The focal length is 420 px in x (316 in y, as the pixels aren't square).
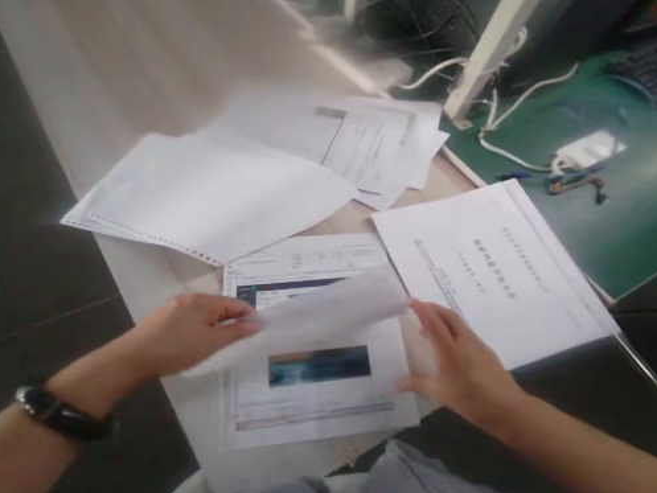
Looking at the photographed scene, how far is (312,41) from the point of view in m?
0.68

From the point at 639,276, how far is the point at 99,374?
645 millimetres

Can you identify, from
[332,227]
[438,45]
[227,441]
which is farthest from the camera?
[438,45]

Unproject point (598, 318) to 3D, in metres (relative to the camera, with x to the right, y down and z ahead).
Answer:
(0.352, 0.121, 0.545)

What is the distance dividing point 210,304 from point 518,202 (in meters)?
0.46

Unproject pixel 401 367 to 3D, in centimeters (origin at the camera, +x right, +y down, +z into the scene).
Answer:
(8.9, 18.5, 52.9)

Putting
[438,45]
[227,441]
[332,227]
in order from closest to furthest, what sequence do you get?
[227,441] < [332,227] < [438,45]

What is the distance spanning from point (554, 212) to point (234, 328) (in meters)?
0.49

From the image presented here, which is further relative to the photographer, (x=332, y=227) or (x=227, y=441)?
(x=332, y=227)

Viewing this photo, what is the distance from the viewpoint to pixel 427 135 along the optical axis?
2.096 feet

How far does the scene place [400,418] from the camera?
50.5cm

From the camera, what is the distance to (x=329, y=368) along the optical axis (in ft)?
1.72

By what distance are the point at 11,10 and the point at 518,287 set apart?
3.544 feet

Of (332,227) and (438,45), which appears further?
(438,45)

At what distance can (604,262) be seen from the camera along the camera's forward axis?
56.9 cm

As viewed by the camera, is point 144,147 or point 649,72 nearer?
point 144,147

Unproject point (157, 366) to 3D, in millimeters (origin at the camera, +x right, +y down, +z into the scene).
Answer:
(-116, 106, 324)

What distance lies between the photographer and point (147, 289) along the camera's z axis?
1.797 feet

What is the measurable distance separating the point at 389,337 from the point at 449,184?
305 millimetres

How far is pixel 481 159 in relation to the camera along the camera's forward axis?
628 mm

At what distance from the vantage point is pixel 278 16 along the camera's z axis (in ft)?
2.37

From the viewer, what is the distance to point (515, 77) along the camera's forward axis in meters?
0.61

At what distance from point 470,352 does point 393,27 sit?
728 mm
